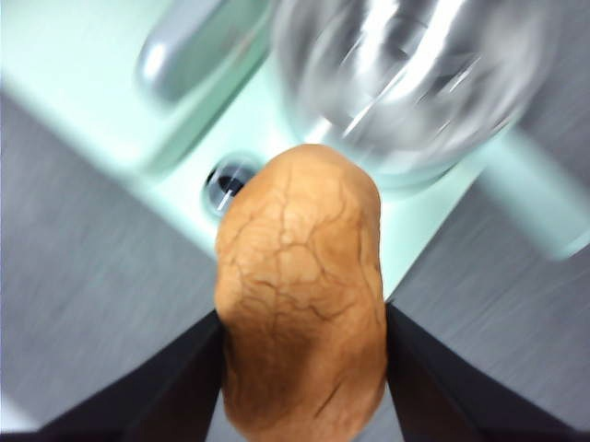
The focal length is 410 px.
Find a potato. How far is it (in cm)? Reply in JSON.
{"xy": [300, 340], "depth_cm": 10.5}
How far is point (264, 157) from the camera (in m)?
0.313
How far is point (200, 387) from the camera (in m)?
0.096
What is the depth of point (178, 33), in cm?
25.1
